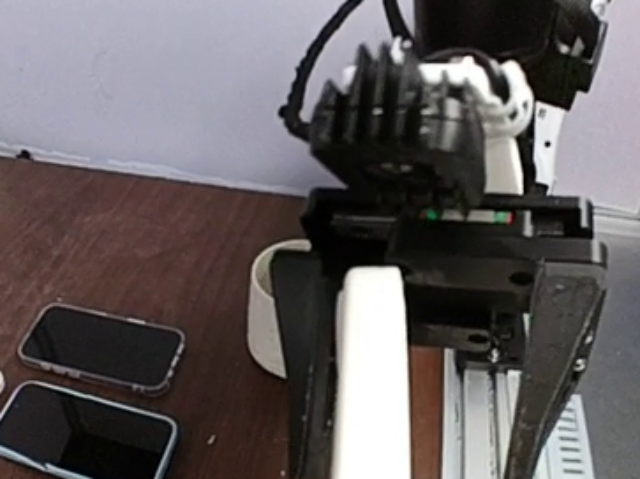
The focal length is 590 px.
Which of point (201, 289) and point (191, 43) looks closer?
point (201, 289)

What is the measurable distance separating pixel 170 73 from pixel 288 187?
0.732ft

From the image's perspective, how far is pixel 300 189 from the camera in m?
0.809

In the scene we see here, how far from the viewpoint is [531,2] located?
18.8cm

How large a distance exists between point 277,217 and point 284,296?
20.29 inches

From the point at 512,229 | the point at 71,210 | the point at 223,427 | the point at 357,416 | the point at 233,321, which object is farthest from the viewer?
the point at 71,210

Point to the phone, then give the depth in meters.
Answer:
(369, 432), 0.091 meters

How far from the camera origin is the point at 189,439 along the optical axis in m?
0.454

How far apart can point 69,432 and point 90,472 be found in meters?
0.044

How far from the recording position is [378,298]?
0.362ft

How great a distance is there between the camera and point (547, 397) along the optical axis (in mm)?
158

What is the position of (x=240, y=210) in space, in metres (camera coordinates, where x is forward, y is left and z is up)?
(0.711, 0.096, 0.035)

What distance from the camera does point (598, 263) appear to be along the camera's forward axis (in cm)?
16.5

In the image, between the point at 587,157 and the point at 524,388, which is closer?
the point at 524,388

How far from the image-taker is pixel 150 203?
0.714m

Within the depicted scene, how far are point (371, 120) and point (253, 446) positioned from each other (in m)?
0.385

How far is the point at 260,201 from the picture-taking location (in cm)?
73.0

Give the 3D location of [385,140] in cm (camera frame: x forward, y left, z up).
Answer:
(12.4, -1.4, 2.1)
